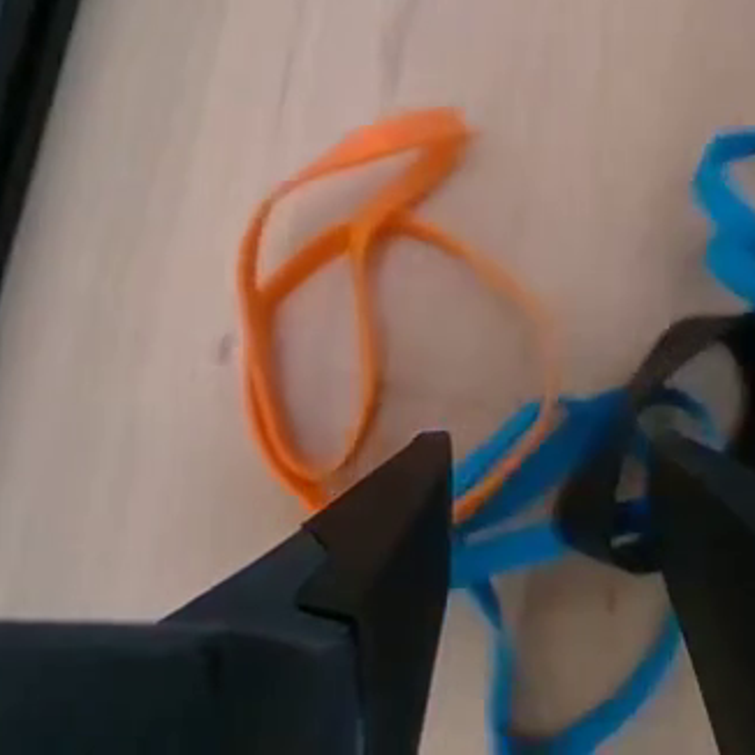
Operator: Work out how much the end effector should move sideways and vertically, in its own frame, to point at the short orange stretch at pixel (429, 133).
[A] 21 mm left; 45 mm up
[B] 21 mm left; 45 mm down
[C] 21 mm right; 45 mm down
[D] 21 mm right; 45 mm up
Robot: A
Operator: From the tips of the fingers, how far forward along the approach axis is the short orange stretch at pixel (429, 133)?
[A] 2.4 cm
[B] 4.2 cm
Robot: B
